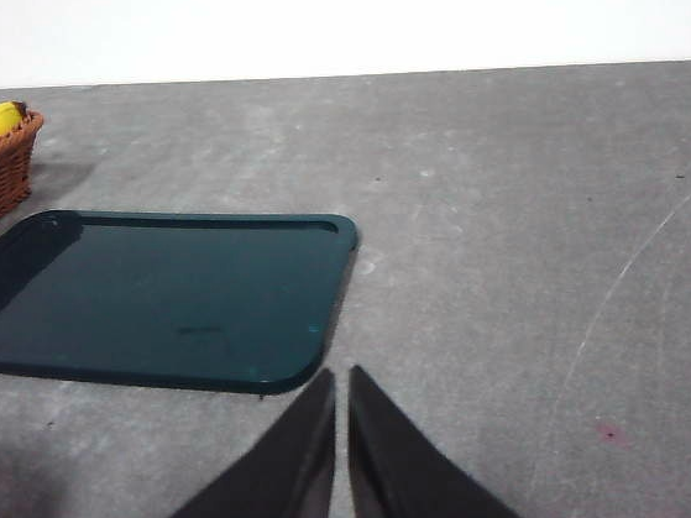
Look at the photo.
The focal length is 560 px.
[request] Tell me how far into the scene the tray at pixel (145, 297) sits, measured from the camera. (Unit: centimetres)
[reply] Approximately 35 cm
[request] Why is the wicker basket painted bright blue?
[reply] The wicker basket isn't blue; it's a reddish-brown color.
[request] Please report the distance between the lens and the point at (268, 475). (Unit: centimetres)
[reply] Approximately 8 cm
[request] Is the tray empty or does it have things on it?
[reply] It looks empty.
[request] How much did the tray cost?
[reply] Can't tell from the photo.
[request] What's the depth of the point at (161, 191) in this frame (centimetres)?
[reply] Approximately 48 cm
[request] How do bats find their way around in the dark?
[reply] Many bats use echolocation, making high-pitched calls and listening for the echoes.
